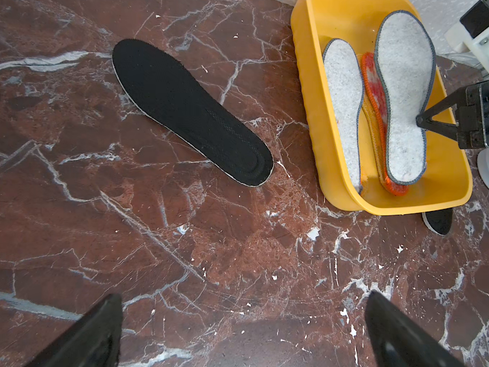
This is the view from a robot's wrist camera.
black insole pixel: <190, 111>
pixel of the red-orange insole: <375, 91>
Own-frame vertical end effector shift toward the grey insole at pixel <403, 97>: Up
